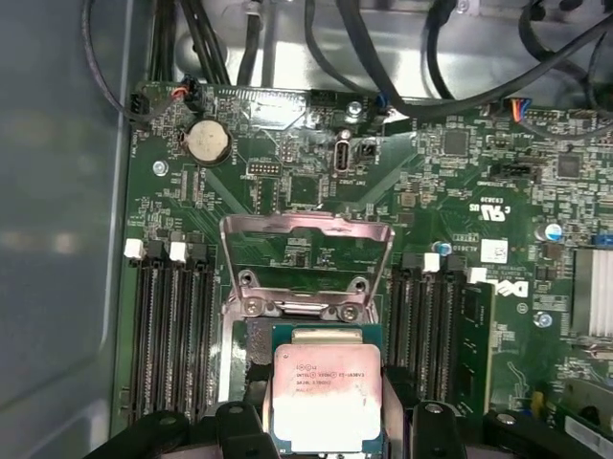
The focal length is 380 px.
Question: So how far away from us is the cpu at (x=328, y=398) in this picture in millimetres?
Answer: The camera is separated from the cpu at (x=328, y=398) by 152 mm.

Question: Distance of the motherboard at (x=316, y=182) from the lens in millimetres?
Answer: From the viewpoint of this photo, the motherboard at (x=316, y=182) is 192 mm away.

Question: Camera-to-load plate at (x=306, y=228) range in millimetres?
Answer: The load plate at (x=306, y=228) appears at a camera distance of 191 mm.

Question: Could you estimate how far point (x=376, y=122) is from the camera in millimetres?
Answer: Point (x=376, y=122) lies at roughly 190 mm from the camera.

Question: Is point (x=562, y=124) farther from the camera than point (x=16, y=254), or is it the other way around?
Answer: Looking at point (x=562, y=124) and point (x=16, y=254), the one further back is point (x=562, y=124).

Question: Please report the distance between the lens and point (x=306, y=61). Answer in millimetres.
Answer: The depth of point (x=306, y=61) is 207 mm.

